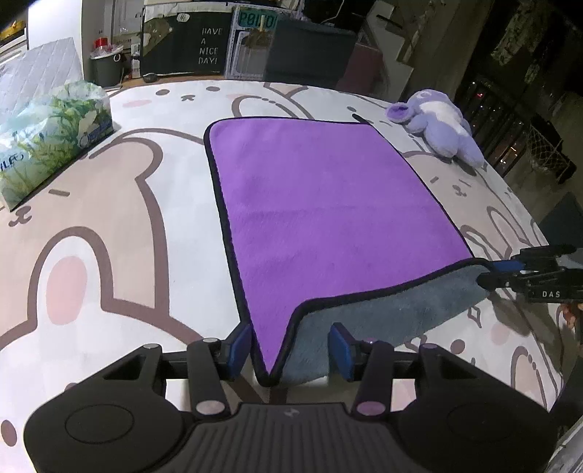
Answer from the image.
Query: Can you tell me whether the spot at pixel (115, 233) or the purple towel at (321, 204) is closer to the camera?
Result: The spot at pixel (115, 233)
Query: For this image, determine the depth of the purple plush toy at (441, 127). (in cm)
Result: 42 centimetres
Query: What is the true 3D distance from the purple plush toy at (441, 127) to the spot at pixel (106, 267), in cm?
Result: 57 centimetres
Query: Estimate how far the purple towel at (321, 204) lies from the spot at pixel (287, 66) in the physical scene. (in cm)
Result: 101 centimetres
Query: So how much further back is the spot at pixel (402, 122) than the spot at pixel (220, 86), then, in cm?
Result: 9 centimetres
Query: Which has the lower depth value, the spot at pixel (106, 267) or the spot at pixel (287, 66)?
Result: The spot at pixel (106, 267)
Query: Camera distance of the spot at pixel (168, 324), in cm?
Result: 18 centimetres
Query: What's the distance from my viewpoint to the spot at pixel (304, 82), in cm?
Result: 102 centimetres
